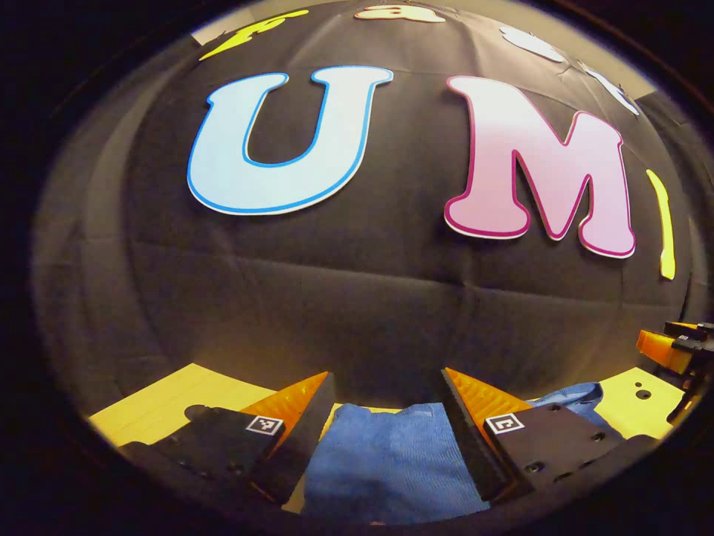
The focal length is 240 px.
<question>Estimate the distance that separates the spot at <328, 336> and the spot at <336, 133>. Report lengths in centimeters. A rough figure will do.</question>
<answer>I'd say 23 cm.</answer>
<question>Pick the nearer of the spot at <495, 248> and the spot at <328, 336>.</question>
<answer>The spot at <495, 248> is the nearer one.</answer>
<question>I'm checking: the spot at <258, 155> further than 40 cm from the camera?</question>
<answer>No</answer>
<question>Estimate depth: the spot at <392, 296>. Report lengths in centimeters. A rough figure will do.</question>
<answer>The camera is 22 cm from the spot at <392, 296>.</answer>
